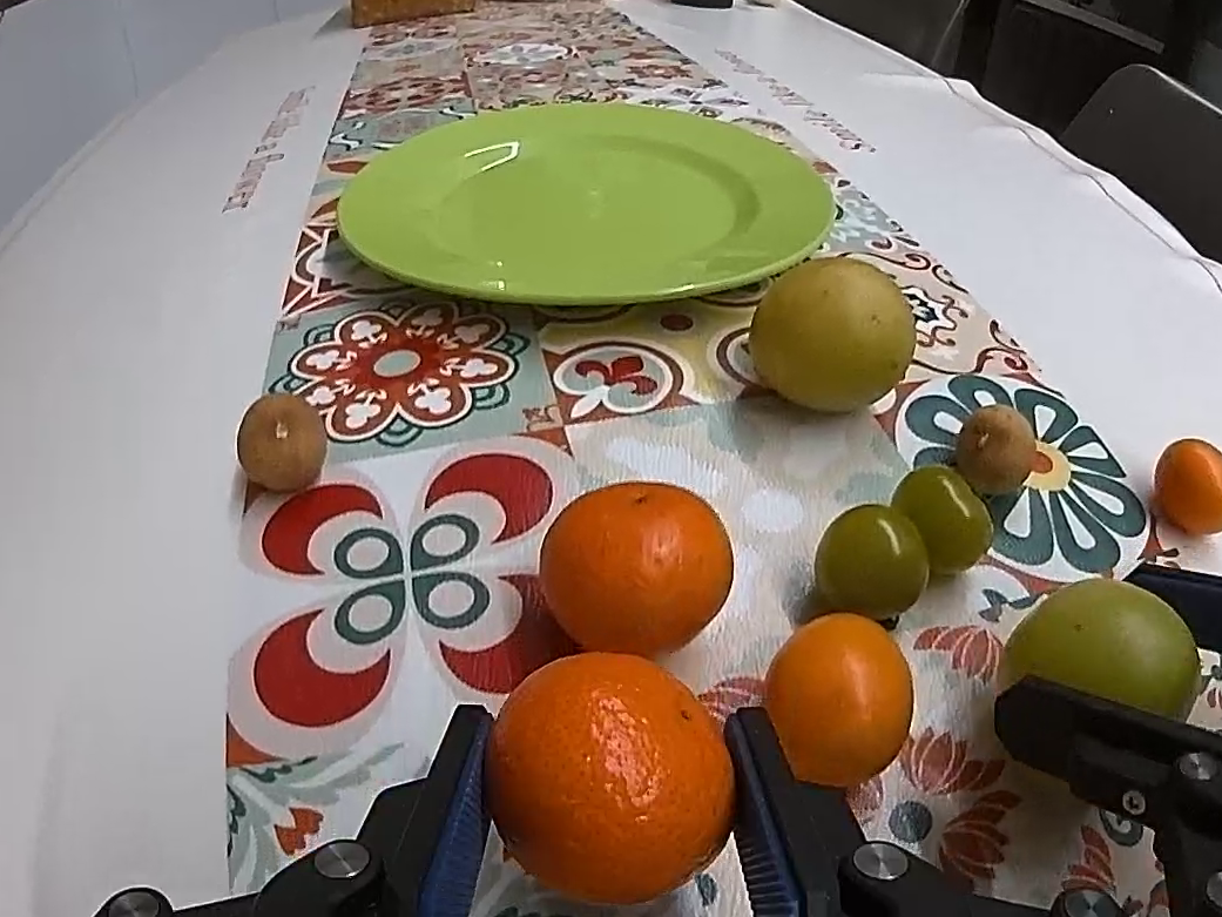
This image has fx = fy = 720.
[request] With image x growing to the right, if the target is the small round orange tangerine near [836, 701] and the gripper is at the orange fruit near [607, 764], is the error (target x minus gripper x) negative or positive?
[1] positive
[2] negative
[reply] [1] positive
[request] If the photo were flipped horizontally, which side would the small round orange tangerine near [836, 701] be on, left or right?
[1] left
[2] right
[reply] [1] left
